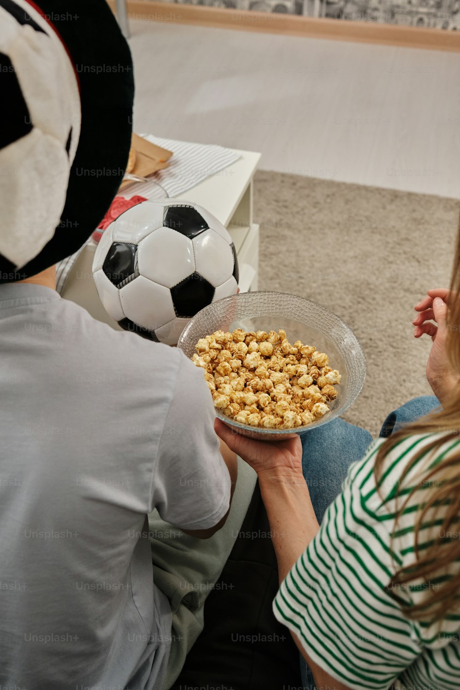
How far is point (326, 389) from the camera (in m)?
0.953
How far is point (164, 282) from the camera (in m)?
1.104
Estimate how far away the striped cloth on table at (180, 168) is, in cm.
153.7
